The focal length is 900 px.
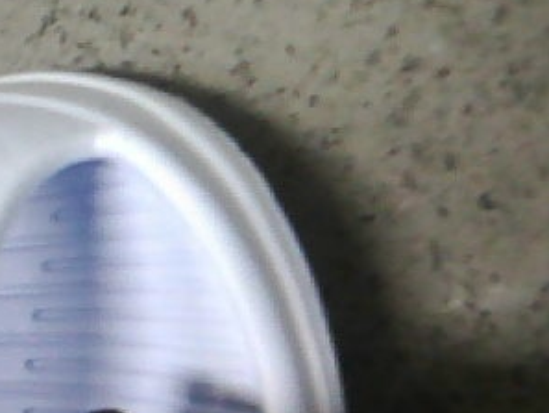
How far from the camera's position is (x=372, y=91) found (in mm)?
140

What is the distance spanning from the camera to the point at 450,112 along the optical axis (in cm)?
13.4

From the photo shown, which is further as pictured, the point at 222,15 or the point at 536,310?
the point at 222,15

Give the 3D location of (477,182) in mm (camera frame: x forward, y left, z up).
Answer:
(131, -29, 3)

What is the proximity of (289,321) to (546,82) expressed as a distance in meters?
0.05

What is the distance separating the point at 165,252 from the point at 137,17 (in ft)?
0.18

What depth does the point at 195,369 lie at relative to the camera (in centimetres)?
12.7

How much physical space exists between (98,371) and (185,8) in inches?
2.58

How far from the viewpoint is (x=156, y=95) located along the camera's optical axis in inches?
5.63

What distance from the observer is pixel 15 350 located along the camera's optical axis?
0.444 ft

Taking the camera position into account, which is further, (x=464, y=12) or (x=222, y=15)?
(x=222, y=15)

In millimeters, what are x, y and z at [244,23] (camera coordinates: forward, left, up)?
(154, 5, 31)

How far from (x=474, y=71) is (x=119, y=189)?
0.06 meters

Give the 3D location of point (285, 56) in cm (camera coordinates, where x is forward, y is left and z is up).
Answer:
(14.9, -0.2, 2.5)

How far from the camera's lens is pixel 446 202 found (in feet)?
0.43

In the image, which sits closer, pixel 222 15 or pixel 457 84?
pixel 457 84

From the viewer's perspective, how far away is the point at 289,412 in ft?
0.36

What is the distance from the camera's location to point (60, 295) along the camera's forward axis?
137 mm

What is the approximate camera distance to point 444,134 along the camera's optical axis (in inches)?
5.27

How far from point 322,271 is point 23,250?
0.05m

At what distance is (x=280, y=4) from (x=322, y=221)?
3.7 cm
